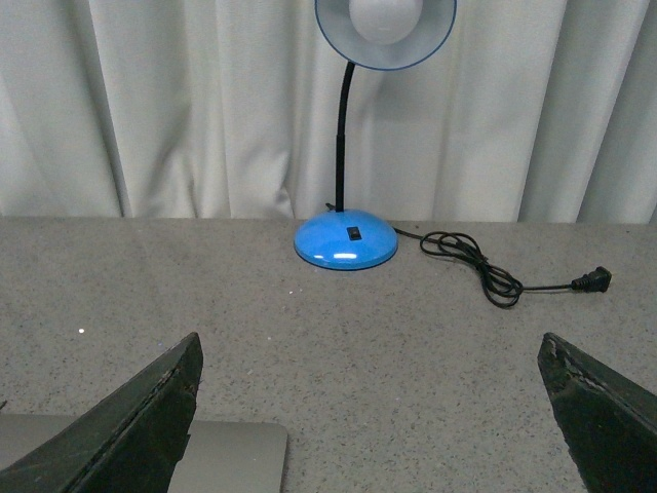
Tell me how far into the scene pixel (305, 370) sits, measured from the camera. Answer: 38.3 centimeters
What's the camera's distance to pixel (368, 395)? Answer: 35.6 centimeters
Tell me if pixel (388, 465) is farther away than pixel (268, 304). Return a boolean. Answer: false
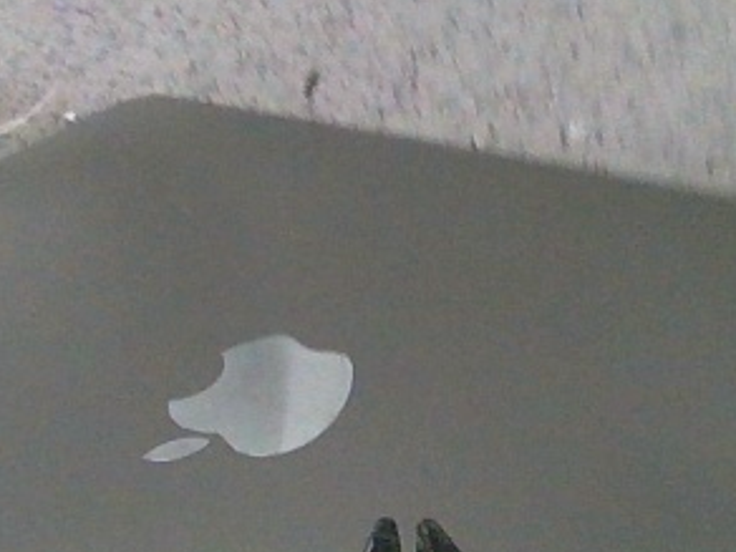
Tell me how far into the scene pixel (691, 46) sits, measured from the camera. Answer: 24.7 centimeters
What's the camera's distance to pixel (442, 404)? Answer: 18.2 centimeters
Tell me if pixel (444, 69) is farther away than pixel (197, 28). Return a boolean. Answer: false
